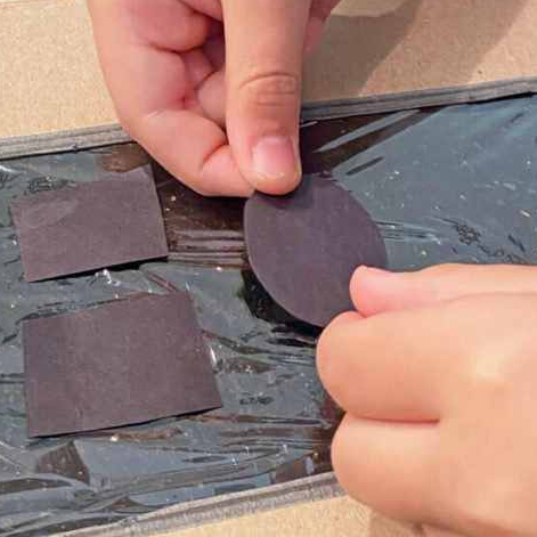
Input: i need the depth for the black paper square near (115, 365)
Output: 0.340m
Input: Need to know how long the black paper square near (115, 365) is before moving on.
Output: 0.045m
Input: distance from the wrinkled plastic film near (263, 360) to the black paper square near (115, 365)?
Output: 0.036m
